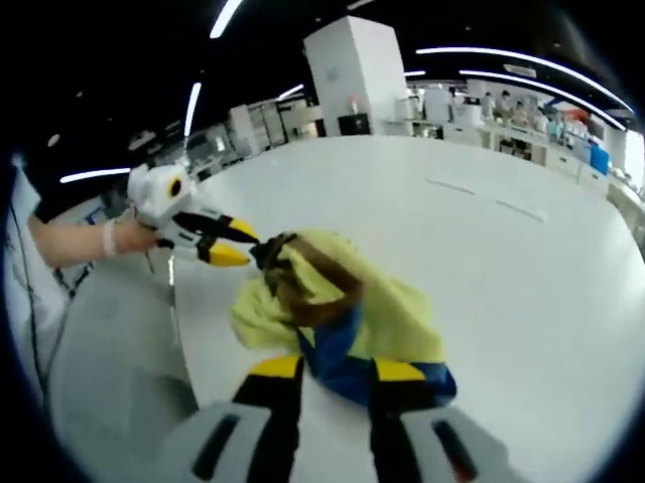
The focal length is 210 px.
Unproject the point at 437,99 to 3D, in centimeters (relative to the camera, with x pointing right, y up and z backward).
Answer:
(112.2, 170.8, -156.6)

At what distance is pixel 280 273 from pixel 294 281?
0.027 metres

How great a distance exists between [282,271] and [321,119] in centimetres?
355.5

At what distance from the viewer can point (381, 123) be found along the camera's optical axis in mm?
2347

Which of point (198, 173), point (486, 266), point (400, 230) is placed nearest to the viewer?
point (486, 266)

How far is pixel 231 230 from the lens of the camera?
9.89 inches

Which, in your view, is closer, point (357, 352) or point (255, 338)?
point (357, 352)

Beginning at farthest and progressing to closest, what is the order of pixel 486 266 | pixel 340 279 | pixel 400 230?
pixel 400 230, pixel 486 266, pixel 340 279

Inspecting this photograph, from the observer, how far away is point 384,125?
2387mm

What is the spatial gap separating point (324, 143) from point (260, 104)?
505.4 centimetres

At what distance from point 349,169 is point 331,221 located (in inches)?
12.47

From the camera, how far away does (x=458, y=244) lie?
25.5 cm

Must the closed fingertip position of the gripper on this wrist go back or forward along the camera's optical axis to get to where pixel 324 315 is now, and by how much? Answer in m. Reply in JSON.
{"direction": "forward", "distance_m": 0.034}

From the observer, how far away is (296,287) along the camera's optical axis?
20.0 cm

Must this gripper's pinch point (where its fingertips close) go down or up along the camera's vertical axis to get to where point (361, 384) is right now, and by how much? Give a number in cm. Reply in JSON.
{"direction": "down", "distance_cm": 2.4}

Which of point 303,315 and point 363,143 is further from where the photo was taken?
point 363,143

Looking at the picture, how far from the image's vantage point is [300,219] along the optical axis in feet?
1.277

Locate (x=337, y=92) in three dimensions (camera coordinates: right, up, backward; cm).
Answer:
(6.6, 236.8, -231.3)

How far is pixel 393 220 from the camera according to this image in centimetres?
32.9

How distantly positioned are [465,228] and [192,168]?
5.605 m

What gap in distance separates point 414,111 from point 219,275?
2717mm

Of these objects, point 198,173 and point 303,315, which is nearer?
point 303,315

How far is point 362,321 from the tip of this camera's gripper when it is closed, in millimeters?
39

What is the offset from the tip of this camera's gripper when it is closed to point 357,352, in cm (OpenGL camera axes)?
(0.8, -1.8, -2.6)

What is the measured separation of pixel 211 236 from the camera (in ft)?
0.811

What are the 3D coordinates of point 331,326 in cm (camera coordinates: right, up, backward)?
(-0.1, -5.0, -15.1)

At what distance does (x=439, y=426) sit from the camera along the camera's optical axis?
1.90 inches
